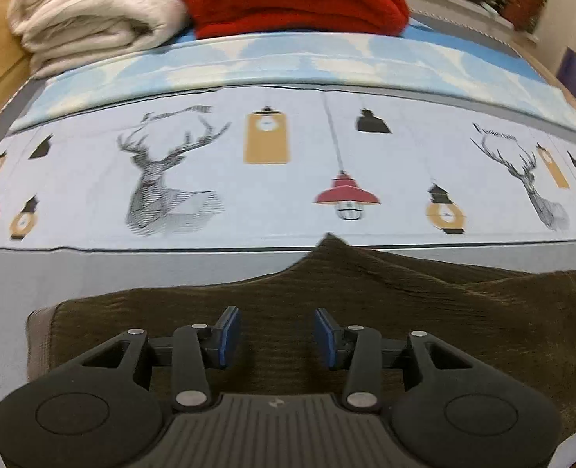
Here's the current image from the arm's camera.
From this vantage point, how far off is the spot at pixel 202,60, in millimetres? 547
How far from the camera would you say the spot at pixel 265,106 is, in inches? 17.6
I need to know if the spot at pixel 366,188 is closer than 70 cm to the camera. yes
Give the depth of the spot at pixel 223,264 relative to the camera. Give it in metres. 0.300
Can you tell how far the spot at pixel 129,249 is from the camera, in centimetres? 30.4
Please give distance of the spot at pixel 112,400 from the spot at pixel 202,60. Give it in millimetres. 670
